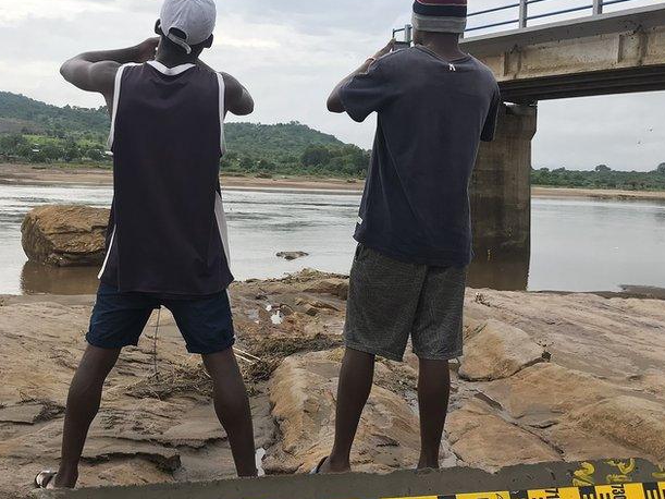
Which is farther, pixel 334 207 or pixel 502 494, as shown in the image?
pixel 334 207

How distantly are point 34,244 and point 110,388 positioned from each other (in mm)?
9267

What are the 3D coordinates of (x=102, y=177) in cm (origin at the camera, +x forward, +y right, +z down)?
(5713, -1853, -584)

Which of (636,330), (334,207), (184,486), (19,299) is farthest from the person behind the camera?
(334,207)

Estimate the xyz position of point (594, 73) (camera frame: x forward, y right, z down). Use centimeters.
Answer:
(1647, 591, -396)

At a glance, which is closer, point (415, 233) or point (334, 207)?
point (415, 233)

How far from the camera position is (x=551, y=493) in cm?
222

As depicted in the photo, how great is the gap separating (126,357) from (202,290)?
2836 mm

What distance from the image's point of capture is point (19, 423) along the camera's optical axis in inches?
133

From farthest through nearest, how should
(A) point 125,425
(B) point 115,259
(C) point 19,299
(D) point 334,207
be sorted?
1. (D) point 334,207
2. (C) point 19,299
3. (A) point 125,425
4. (B) point 115,259

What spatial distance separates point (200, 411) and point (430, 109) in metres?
2.35

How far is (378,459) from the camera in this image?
2982 mm

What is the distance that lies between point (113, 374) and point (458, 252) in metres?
2.83

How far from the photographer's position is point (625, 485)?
2.27m

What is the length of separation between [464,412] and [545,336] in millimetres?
2031

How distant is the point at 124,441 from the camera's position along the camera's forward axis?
3.17 meters

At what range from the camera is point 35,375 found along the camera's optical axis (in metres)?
4.19

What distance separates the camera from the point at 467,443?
134 inches

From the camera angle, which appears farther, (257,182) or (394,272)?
(257,182)

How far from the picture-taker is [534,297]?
8281 mm

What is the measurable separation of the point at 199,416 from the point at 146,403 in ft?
1.10

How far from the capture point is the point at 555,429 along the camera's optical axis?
12.2 ft

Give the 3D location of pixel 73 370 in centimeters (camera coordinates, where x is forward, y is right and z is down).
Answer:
(452, -167, 78)
